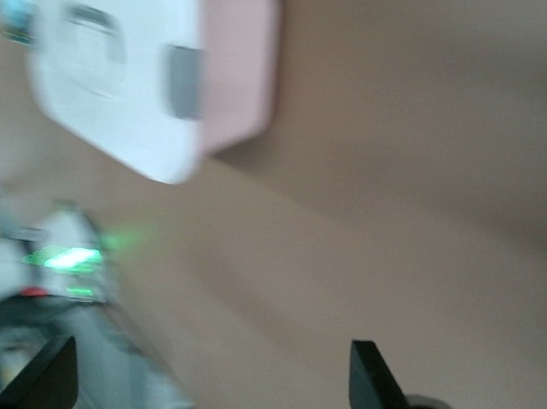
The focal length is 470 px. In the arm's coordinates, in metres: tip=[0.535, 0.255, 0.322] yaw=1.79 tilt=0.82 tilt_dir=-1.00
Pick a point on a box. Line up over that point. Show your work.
Box: pixel (119, 47)
Going straight down, the gripper lands at: (506, 152)
Error right in the image ≈ -0.316 m
Error up in the image ≈ 0.073 m
Image right, in the arm's axes = (cos(yaw), sin(yaw)) = (cos(1.79), sin(1.79)) = (-0.217, 0.976)
Image up, in the arm's axes = (-sin(yaw), cos(yaw)) = (-0.976, -0.217)
Move = error right × image right + error up × image up = -0.316 × (-0.217, 0.976) + 0.073 × (-0.976, -0.217) = (-0.003, -0.324) m
New position = tip + move = (0.535, 0.255) + (-0.003, -0.324) = (0.532, -0.069) m
Distance to move = √((-0.003)² + (-0.324)²) = 0.324 m
Lined up before the move (within 0.02 m)? 0.324 ≥ 0.02, so no
